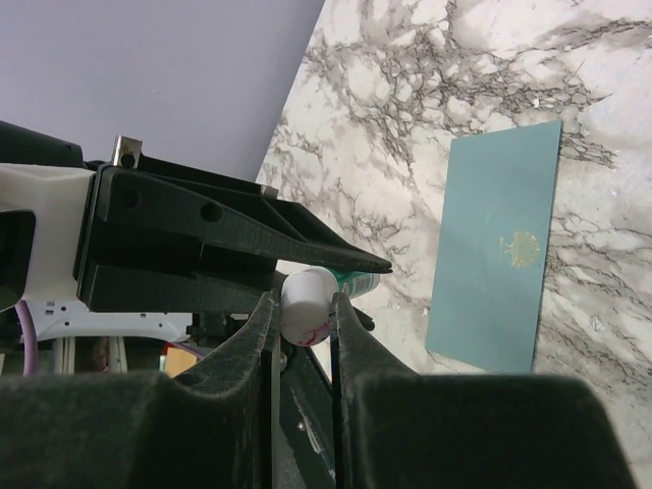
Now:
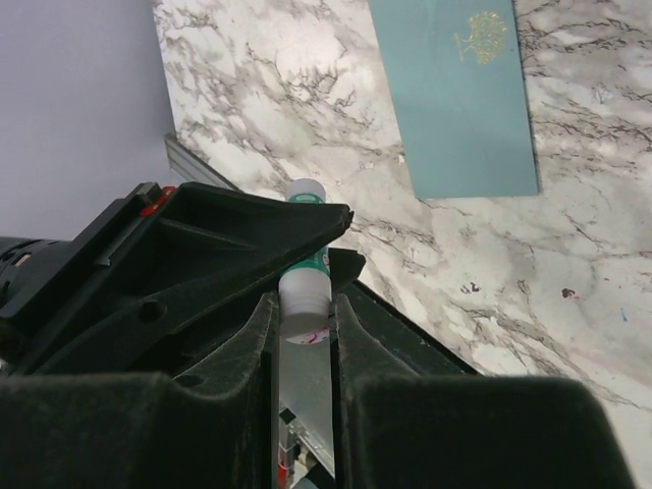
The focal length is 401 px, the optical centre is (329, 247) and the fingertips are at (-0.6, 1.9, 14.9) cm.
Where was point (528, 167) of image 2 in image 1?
[526, 358]
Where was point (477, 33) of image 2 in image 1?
[517, 244]
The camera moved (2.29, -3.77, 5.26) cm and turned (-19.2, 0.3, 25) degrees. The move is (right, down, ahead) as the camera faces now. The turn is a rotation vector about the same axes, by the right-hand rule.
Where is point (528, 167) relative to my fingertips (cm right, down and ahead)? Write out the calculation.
Same point in image 1: (526, 358)
Lens distortion: small
Corrected for the turn = (526, 358) rotated by (19.2, -0.3, -25) degrees = (523, 133)
Disparity in y = 133 − 167 = -34 px
Pixels from centre = 133 − 247 = -114 px
Depth = (focal length × move down − pixels from centre × move ahead) ÷ disparity = (401 × (-3.77) − (-114) × 5.26) ÷ (-34) = (-1511.77 − (-599.64)) ÷ (-34) = -912.13 ÷ (-34) = 26.8 cm
Right of the camera = (x − centre x) × depth ÷ focal length = (528 − 329) × 26.8 ÷ 401 = 13.3 cm
Down from the camera = (y − centre y) × depth ÷ focal length = (167 − 247) × 26.8 ÷ 401 = -5.3 cm
From the fingertips = (right, down, depth) − fingertips = (13.3, -5.3, 26.8) − (-0.6, 1.9, 14.9) = (13.9, -7.2, 11.9) cm
Between the fingers? no
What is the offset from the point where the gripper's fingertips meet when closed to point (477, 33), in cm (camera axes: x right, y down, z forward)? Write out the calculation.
Same point in image 1: (517, 244)
Lens distortion: small, but the shift is too small to rely on once the turn is undone
Depth ≈ 26.4 cm
Right of the camera ≈ 9.9 cm
Down from the camera ≈ -14.3 cm
From the fingertips = (right, down, depth) − fingertips = (9.9, -14.3, 26.4) − (-0.6, 1.9, 14.9) = (10.5, -16.2, 11.5) cm
Between the fingers? no
